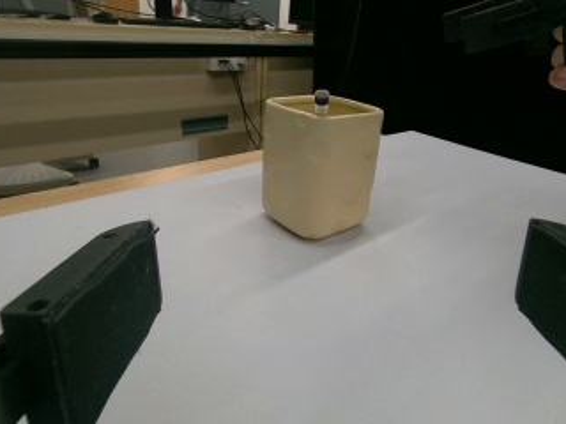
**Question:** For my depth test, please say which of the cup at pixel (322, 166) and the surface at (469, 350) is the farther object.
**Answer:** cup at pixel (322, 166)

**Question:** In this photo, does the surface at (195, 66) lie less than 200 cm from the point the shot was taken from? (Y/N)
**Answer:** Y

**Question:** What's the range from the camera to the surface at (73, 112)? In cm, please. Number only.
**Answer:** 127.8

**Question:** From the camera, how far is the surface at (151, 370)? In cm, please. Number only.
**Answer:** 20.6

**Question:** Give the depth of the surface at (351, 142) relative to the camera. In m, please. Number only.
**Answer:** 0.298

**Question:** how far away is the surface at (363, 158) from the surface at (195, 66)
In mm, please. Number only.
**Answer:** 1323

